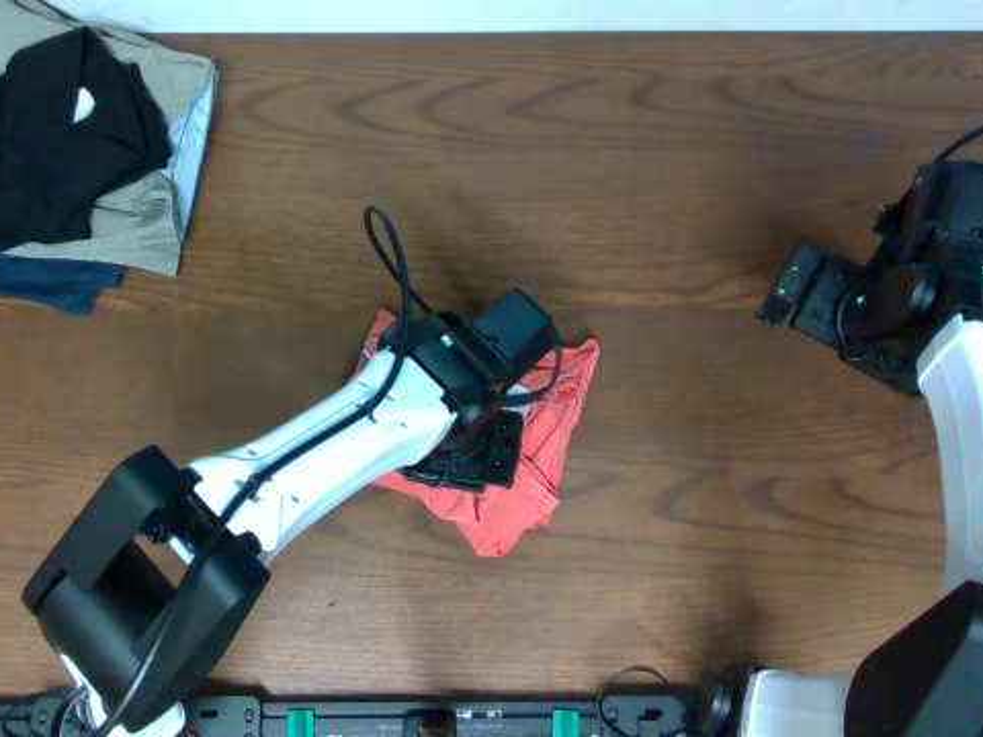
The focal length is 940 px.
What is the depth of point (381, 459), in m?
0.538
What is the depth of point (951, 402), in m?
0.514
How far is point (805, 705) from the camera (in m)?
0.594
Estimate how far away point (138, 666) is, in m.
0.457
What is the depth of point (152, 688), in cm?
45.0
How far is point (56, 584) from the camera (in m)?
0.478
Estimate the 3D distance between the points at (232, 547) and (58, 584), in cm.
9.9
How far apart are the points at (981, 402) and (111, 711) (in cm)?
47.6
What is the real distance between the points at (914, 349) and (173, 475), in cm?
43.6
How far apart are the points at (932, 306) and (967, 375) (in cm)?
5.9
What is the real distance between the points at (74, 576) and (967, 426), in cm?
46.9
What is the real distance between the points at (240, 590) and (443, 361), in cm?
21.8
